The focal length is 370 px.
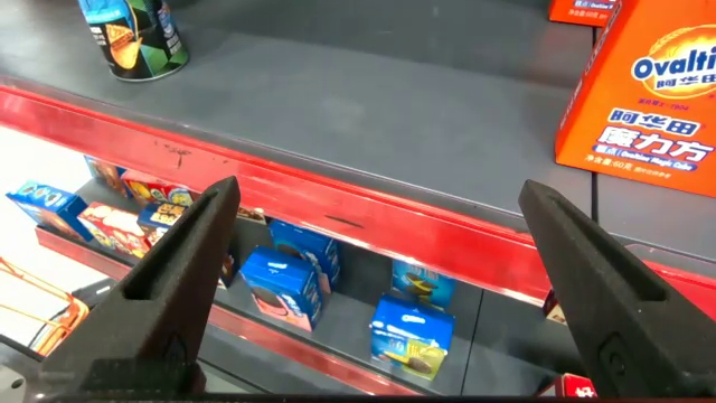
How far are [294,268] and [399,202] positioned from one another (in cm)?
30.9

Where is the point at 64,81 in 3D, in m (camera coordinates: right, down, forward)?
(-0.244, -0.101, 0.306)

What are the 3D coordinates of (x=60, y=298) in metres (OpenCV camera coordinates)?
(-0.899, 0.294, 1.119)

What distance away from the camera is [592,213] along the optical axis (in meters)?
0.19

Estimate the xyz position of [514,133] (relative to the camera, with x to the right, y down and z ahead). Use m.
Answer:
(0.100, -0.043, 0.230)

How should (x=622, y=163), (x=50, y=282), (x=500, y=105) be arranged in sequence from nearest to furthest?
(x=622, y=163) → (x=500, y=105) → (x=50, y=282)

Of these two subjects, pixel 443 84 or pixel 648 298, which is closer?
pixel 648 298

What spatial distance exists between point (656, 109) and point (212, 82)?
0.29 m

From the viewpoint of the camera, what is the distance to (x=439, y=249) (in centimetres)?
20.6

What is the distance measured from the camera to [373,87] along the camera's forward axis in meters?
0.27

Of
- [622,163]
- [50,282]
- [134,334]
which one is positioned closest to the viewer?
[134,334]

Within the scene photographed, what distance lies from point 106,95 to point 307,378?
1.915ft

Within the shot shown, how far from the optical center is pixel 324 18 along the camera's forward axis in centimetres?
35.6

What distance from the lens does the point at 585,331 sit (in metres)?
0.09

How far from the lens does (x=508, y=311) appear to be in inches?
21.86

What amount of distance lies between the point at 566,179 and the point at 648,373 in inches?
6.10

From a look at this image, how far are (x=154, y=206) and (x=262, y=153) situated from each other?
412mm

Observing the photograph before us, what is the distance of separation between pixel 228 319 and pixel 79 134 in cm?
37.5

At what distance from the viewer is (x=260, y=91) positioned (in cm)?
28.0

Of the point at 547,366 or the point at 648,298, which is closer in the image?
the point at 648,298

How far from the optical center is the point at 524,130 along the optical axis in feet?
0.76

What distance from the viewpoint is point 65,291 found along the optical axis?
111.6 cm

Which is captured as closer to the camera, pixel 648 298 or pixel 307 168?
pixel 648 298
